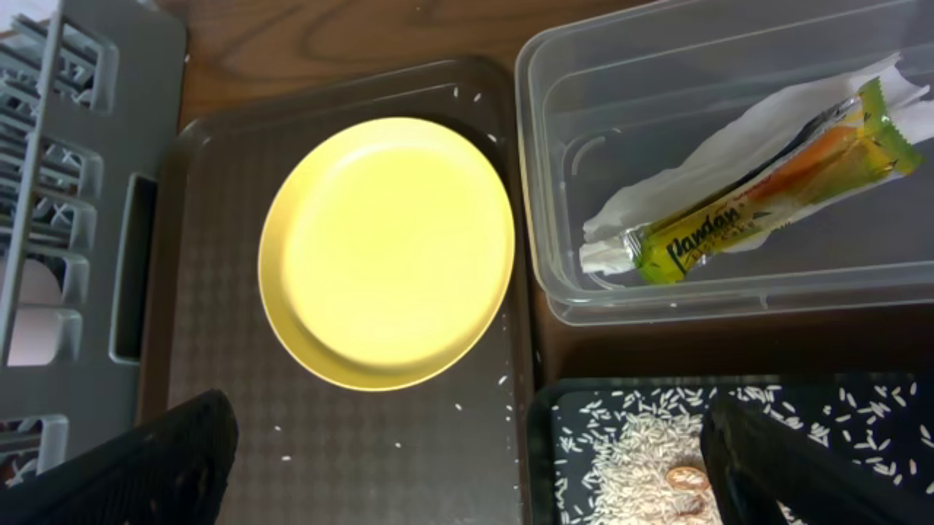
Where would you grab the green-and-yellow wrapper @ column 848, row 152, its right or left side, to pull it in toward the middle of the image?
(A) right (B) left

B

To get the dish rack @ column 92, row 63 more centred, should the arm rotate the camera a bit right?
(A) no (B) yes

A

